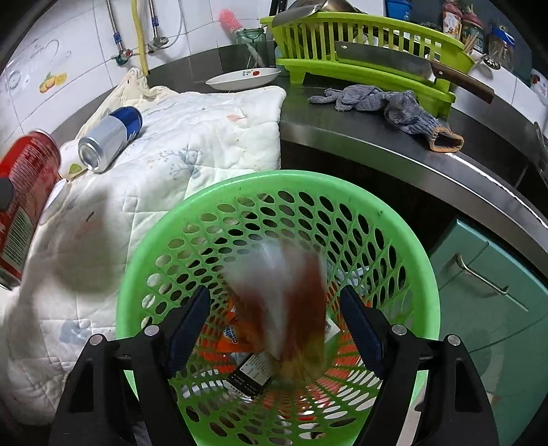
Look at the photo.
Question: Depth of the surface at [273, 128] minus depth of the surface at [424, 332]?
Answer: From the camera, the surface at [273, 128] is more distant than the surface at [424, 332] by 135 mm.

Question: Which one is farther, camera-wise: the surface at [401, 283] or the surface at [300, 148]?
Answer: Out of the surface at [401, 283] and the surface at [300, 148], the one further from the camera is the surface at [300, 148].

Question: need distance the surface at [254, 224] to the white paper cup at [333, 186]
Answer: This image doesn't seem to have a white paper cup in it.

